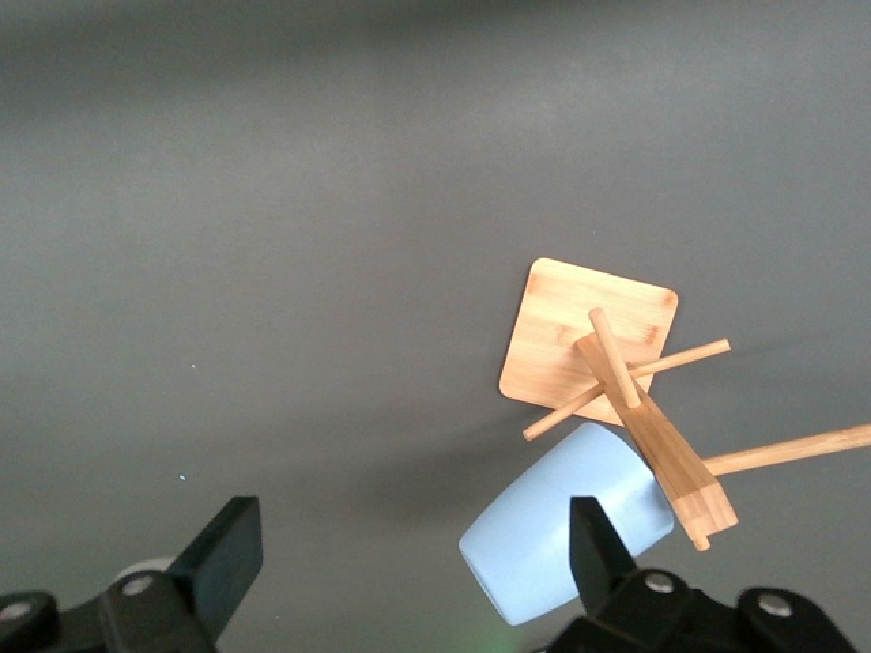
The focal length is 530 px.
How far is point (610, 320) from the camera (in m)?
0.567
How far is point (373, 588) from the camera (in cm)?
67.3
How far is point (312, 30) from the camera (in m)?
0.549
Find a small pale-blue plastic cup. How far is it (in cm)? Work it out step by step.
Position in the image: (515, 544)
Endpoints: (478, 579), (645, 466)
Apparent size = √((645 - 478)² + (579 - 466)²) = 202 px
Physical size ≈ 10.9 cm
Distance from the camera = focal length · physical size / apparent size = 530 · 10.9 / 202 = 28.6 cm
